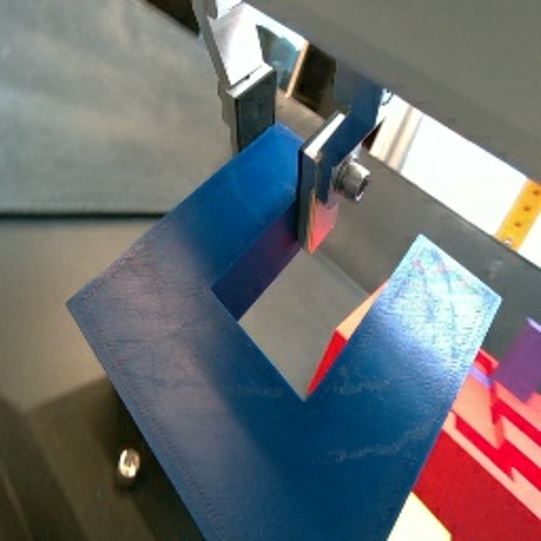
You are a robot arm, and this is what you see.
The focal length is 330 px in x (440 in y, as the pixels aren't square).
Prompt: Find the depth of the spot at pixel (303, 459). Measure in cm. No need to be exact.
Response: 8 cm.

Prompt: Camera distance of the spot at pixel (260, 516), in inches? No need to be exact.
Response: 3 in.

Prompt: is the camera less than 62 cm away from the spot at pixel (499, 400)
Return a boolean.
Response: True

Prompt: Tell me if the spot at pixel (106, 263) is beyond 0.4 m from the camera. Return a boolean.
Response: False

